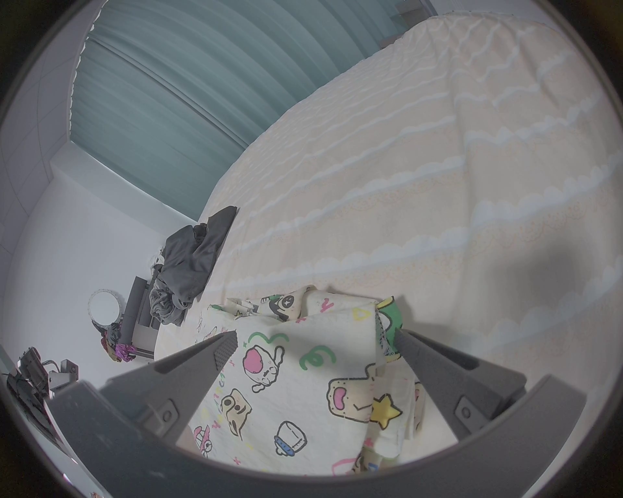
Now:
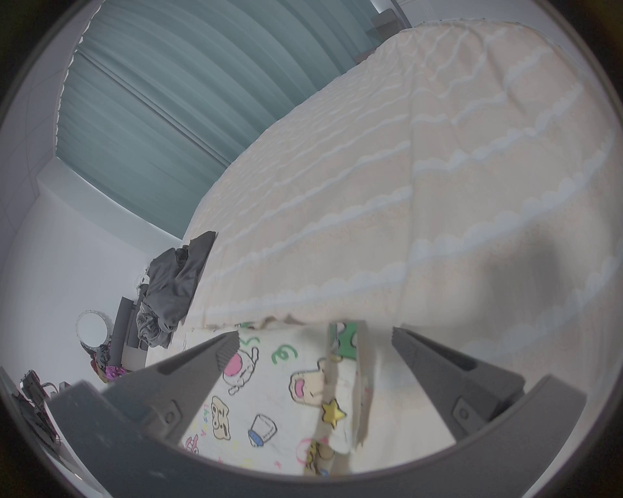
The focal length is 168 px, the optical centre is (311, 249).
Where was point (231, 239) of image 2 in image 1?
[256, 211]
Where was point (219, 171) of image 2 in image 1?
[237, 152]
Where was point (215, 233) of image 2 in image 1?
[236, 209]
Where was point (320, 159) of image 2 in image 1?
[356, 131]
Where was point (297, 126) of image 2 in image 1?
[324, 104]
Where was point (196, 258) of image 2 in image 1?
[215, 233]
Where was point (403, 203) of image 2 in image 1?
[456, 170]
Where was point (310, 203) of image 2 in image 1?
[350, 171]
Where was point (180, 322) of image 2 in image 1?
[196, 299]
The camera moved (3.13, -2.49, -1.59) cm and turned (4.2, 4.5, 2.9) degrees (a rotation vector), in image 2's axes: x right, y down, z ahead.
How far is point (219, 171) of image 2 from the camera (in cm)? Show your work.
In image 1: (237, 152)
Lens distortion: too large to triangulate
Estimated depth ≈ 146.2 cm
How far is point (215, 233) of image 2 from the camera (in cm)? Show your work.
In image 1: (236, 209)
Lens distortion: too large to triangulate
Estimated depth ≈ 46.4 cm
